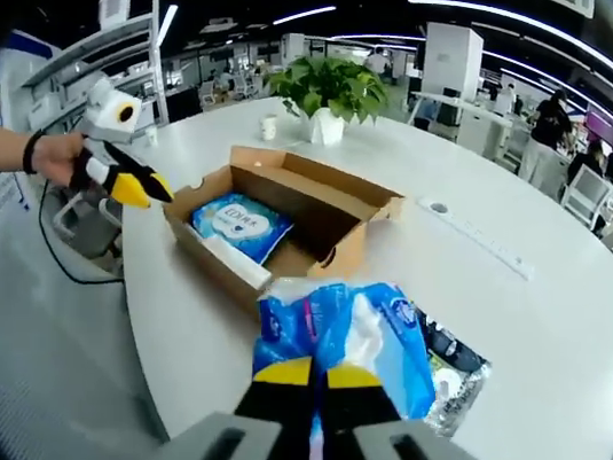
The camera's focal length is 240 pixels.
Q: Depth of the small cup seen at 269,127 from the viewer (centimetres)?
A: 78.4 centimeters
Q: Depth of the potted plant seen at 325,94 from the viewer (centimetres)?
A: 60.7 centimeters
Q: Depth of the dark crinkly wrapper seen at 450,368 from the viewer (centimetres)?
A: 20.8 centimeters
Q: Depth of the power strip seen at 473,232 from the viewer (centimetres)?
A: 40.3 centimeters
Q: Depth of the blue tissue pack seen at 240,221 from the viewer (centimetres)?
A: 39.3 centimeters
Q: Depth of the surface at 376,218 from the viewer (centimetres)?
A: 30.4 centimeters
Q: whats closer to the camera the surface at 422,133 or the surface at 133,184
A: the surface at 133,184
